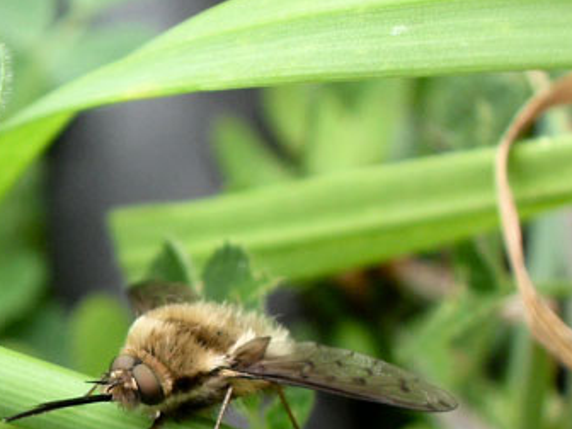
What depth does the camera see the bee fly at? 72 millimetres
